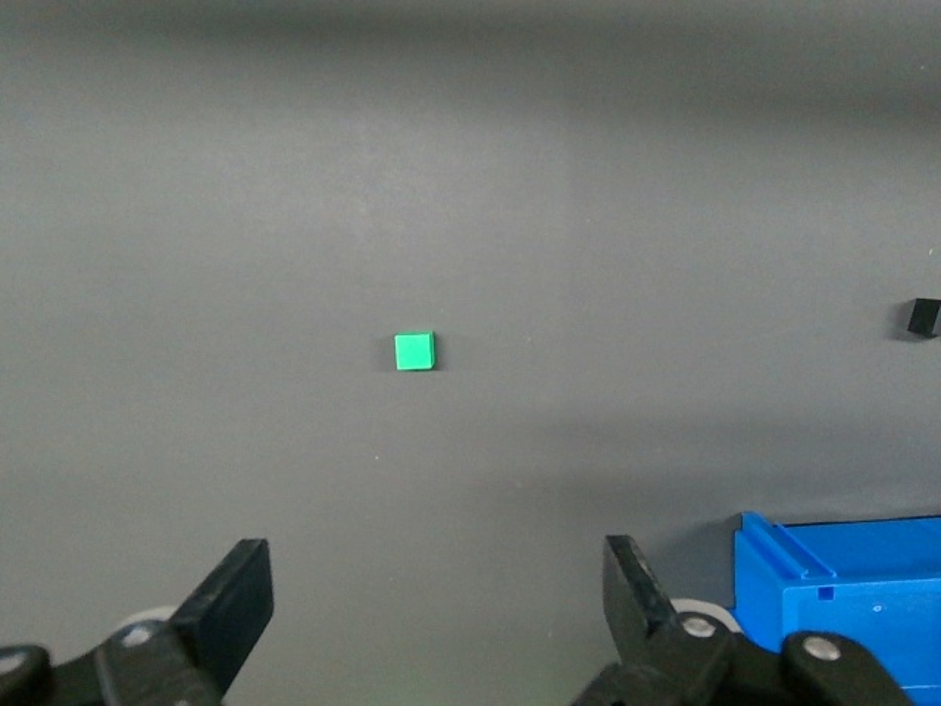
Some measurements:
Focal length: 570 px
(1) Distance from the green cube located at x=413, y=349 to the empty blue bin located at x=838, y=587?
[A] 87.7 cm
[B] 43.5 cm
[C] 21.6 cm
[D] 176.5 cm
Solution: [B]
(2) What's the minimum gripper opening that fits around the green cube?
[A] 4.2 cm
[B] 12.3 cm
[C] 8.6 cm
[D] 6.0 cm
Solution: [A]
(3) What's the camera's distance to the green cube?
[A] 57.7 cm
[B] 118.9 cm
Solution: [A]
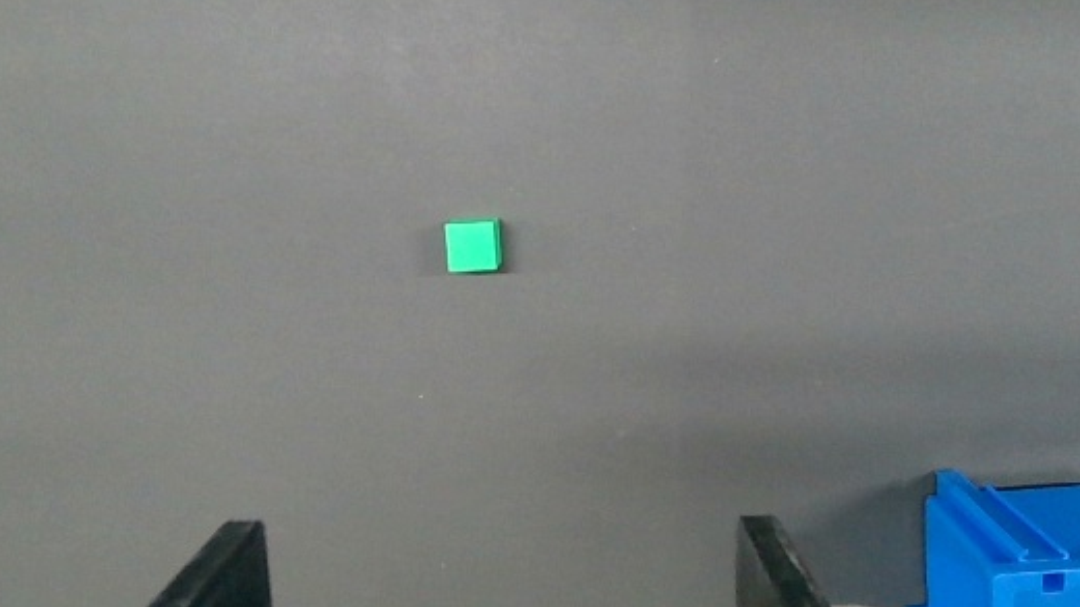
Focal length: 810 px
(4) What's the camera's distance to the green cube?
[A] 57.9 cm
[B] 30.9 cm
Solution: [A]
